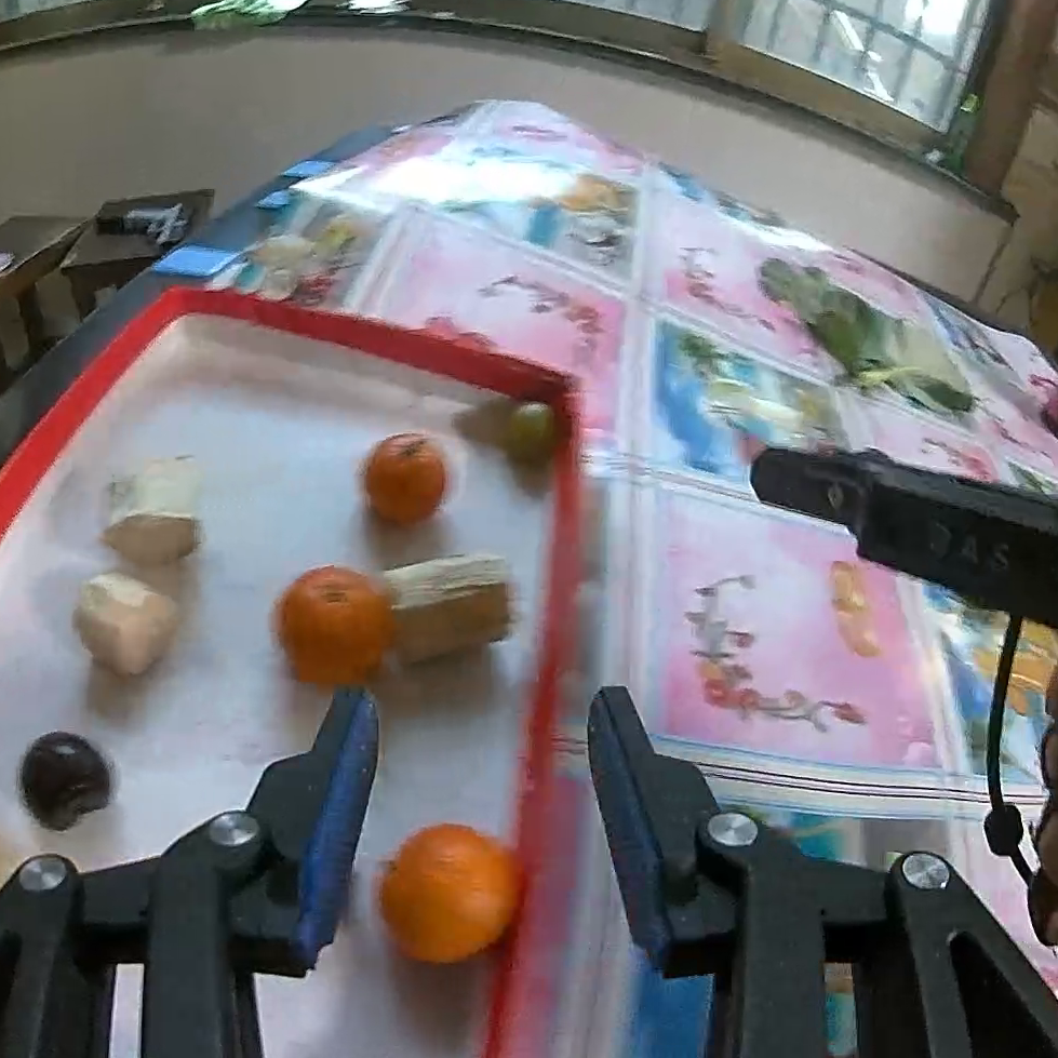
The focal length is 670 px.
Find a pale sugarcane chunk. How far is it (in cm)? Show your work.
Pixel: (450, 602)
Endpoints: (395, 617), (511, 593)
Span in pixels = √((511 − 395)² + (617 − 593)²) = 118 px
Actual span ≈ 3.7 cm
Depth = focal length × actual span ÷ span in pixels = 670 × 3.7 ÷ 118 = 21.0 cm
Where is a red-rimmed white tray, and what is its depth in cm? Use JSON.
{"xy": [384, 1050], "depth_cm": 13.1}
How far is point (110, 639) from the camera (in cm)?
17.6
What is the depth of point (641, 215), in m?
0.435
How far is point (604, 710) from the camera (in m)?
0.114
